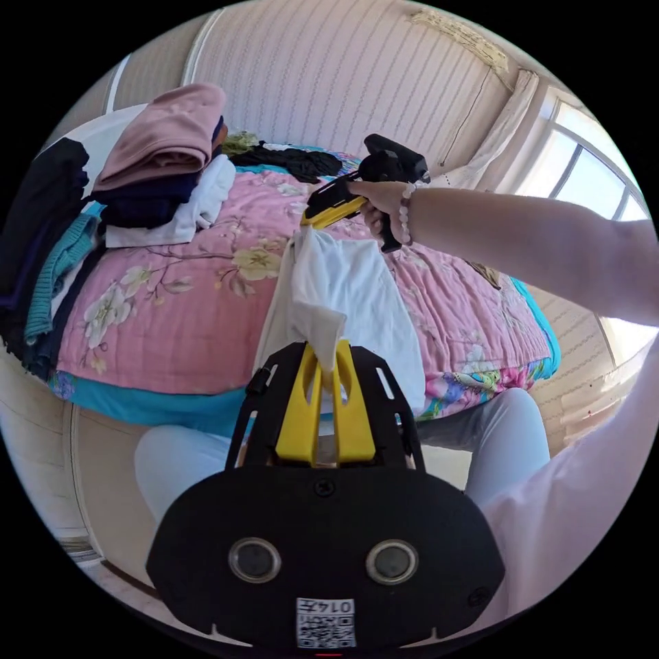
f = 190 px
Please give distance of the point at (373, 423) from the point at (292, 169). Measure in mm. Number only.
905
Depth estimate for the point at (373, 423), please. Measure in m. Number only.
0.070
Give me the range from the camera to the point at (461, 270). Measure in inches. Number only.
19.7
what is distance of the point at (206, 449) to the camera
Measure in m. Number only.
0.192
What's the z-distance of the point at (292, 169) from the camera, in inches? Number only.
23.8
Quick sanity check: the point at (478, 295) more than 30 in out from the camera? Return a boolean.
False
